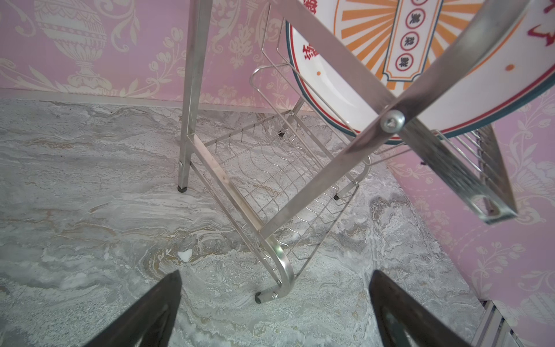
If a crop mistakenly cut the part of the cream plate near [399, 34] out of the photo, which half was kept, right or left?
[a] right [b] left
b

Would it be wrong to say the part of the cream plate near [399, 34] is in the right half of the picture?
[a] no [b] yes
a

